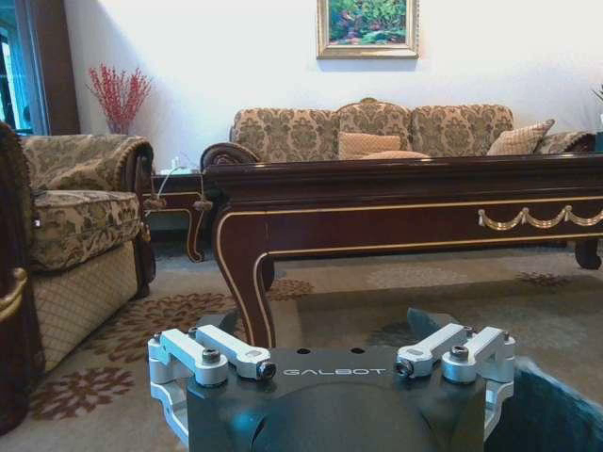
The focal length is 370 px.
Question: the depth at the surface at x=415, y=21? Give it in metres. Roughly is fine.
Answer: 2.9 meters

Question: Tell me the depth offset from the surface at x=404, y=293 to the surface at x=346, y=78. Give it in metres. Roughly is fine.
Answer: 1.4 meters

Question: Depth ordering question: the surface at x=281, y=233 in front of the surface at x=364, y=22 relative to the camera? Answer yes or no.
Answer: yes

